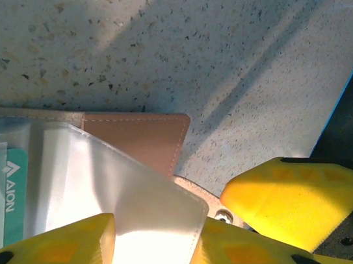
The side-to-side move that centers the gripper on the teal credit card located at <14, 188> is 4 centimetres left.
